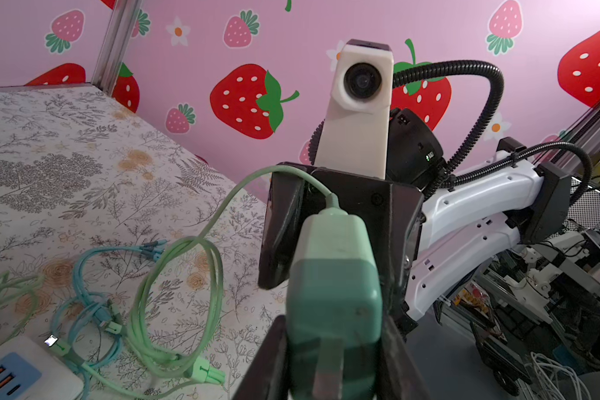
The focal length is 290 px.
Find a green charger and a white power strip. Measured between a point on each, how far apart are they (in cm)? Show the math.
Green charger: at (333, 302), depth ≈ 7.9 cm
White power strip: at (30, 384), depth ≈ 24.9 cm
Difference across the image ≈ 29.5 cm
Depth difference = 24.9 - 7.9 = 17.0 cm
Total distance = √(difference across the image² + depth difference²) = √(29.5² + 17.0²) = 34.0 cm
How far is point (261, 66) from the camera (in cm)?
69.2
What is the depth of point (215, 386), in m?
0.357
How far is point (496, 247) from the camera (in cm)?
42.8
